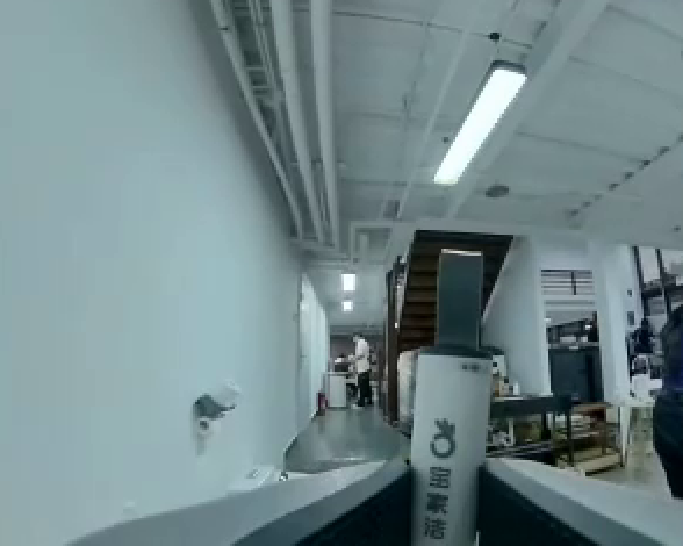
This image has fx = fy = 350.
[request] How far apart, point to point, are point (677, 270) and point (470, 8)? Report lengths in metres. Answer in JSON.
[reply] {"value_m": 4.61}
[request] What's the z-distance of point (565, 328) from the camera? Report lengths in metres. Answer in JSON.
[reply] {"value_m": 3.51}
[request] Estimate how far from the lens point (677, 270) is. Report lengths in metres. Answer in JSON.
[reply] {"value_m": 3.42}
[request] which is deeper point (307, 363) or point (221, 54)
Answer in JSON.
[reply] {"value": "point (307, 363)"}
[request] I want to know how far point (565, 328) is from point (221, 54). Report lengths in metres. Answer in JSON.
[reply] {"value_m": 4.10}
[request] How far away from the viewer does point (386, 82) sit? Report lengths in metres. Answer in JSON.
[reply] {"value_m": 2.10}
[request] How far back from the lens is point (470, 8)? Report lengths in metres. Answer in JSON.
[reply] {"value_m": 1.48}
